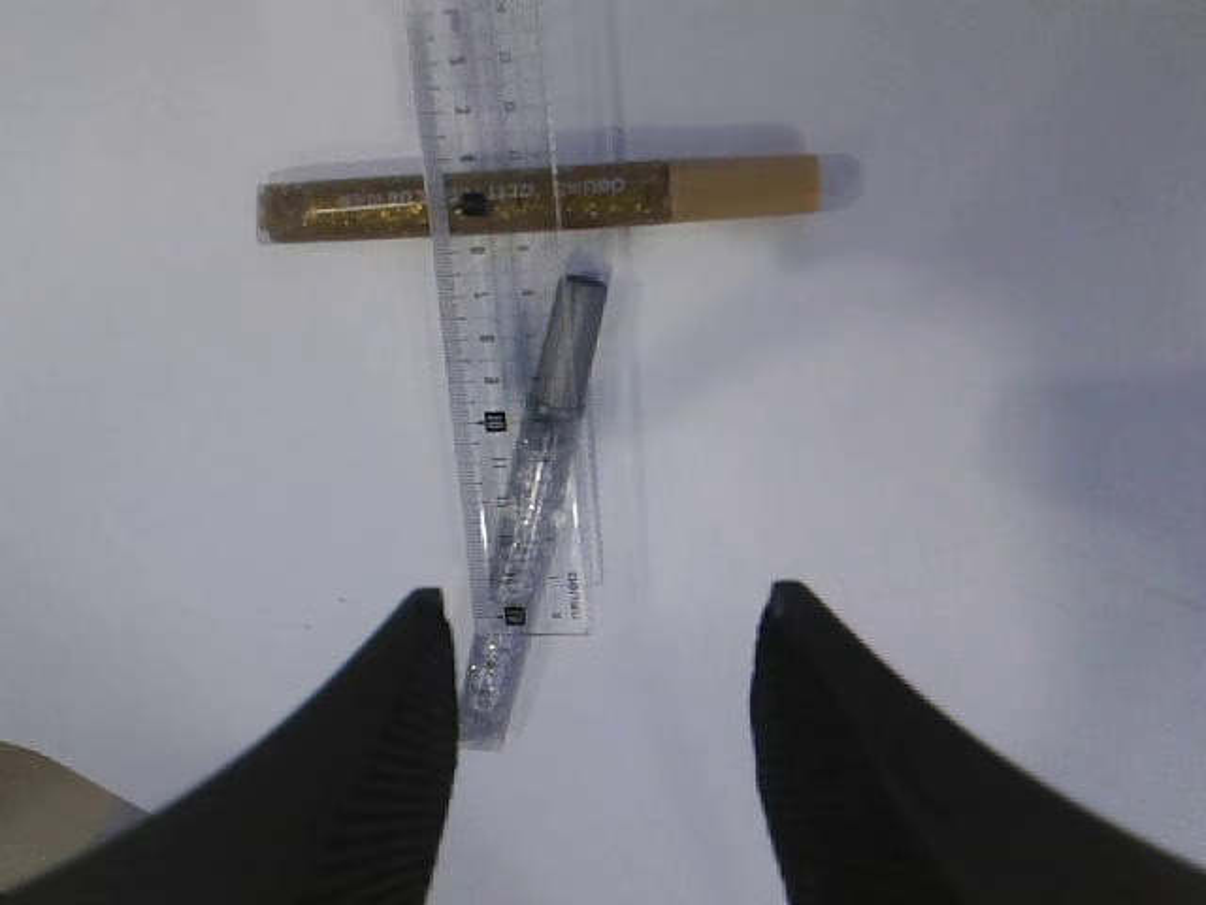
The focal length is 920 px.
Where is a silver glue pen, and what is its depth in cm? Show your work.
Location: (554, 410)
Opposite edges: (509, 507), (557, 517)
Size in the image = √((557 − 509)² + (517 − 507)²) = 49 px
True size ≈ 1.2 cm
Distance from the camera = focal length × true size ÷ size in the image = 920 × 1.2 ÷ 49 = 22.5 cm
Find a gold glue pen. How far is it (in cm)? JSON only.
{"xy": [647, 193], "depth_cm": 20.3}
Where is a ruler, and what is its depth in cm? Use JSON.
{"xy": [475, 48], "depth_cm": 20.0}
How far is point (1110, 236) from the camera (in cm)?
20.2
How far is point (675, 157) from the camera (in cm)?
21.1
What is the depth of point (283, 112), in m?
0.222
